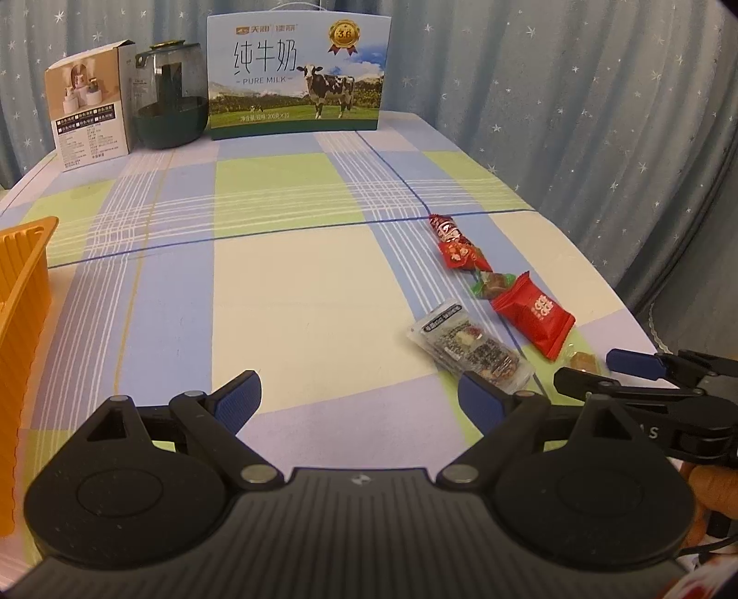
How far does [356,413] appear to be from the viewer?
19.7cm

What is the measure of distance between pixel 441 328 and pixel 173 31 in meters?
0.83

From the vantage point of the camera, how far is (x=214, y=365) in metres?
0.21

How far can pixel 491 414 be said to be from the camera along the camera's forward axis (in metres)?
0.10

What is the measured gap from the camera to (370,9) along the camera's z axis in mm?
541

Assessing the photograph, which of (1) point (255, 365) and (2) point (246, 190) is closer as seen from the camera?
(1) point (255, 365)

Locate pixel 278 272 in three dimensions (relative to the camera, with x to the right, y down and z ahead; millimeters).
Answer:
(-66, -15, 274)

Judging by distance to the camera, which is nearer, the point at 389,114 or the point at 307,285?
the point at 307,285

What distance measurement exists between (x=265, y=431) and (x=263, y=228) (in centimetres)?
19.5

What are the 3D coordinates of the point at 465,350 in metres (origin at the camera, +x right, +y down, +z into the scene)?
(0.067, 0.038, 0.212)

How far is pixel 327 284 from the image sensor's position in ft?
0.89

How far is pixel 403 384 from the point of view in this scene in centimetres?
21.4

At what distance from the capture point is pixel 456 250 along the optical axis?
29.6 cm

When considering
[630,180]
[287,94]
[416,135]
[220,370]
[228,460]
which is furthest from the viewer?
[630,180]

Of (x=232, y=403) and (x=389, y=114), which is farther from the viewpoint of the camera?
(x=389, y=114)

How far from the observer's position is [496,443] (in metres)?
0.07

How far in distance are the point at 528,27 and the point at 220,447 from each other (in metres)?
0.86

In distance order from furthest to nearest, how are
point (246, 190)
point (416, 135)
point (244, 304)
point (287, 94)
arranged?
point (416, 135), point (287, 94), point (246, 190), point (244, 304)

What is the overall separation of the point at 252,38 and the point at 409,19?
365 mm

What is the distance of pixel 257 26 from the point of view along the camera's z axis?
1.190 ft

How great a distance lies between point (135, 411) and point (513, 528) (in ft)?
0.30

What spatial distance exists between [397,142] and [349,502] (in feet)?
1.76

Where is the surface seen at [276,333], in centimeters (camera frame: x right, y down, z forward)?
(-5.8, 2.9, 23.2)
